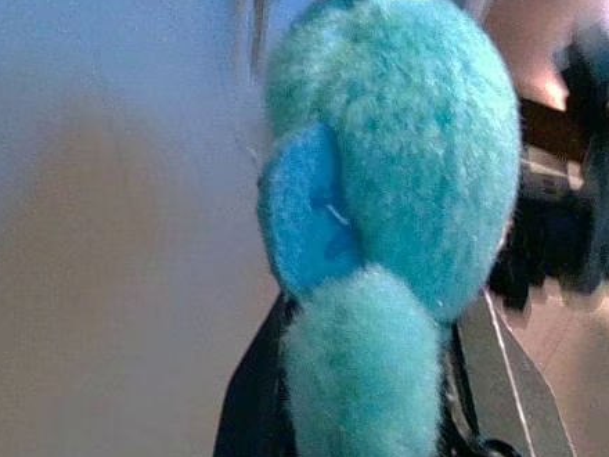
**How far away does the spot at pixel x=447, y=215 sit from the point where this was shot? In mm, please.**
The depth is 65mm.

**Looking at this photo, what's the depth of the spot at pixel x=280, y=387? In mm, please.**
Roughly 72mm from the viewpoint.

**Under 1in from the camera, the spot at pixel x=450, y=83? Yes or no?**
No.

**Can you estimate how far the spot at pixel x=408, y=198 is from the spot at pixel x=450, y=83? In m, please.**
That's roughly 0.015m.

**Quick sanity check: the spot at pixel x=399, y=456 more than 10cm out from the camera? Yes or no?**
No.

